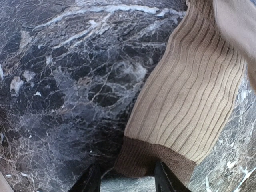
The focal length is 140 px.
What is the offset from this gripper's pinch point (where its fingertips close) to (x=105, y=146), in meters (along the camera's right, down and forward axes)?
(-0.016, -0.016, 0.003)

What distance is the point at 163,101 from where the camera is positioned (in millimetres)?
88

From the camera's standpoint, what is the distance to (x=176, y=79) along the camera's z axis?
8.8 cm

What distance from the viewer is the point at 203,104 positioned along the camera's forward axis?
0.295ft

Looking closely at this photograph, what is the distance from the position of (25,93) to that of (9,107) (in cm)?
2.3

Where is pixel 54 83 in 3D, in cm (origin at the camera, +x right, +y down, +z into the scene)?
(-4.8, -0.9, 8.5)

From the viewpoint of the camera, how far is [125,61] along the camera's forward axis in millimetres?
88

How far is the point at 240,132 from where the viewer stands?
0.106 meters

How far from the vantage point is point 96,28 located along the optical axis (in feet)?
0.275

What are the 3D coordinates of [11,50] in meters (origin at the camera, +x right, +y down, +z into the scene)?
(-0.089, -0.036, 0.079)

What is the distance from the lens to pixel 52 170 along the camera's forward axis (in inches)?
3.62

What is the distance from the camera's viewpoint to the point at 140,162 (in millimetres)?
90

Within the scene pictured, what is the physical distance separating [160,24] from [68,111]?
0.088 meters

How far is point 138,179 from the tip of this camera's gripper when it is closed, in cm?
2.1

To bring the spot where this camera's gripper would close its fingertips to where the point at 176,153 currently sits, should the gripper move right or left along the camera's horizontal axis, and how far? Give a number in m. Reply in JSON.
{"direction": "right", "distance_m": 0.036}

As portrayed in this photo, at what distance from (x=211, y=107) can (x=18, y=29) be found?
0.163 meters

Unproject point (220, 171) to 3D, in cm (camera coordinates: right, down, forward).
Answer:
(10.4, 8.2, 10.9)

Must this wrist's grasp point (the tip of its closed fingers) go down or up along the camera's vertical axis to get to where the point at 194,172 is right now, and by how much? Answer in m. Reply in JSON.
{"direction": "down", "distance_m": 0.020}

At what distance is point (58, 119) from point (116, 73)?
5.2 centimetres

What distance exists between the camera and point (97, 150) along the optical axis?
9.3 cm

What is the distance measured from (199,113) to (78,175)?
0.106 meters

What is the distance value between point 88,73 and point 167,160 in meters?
0.084
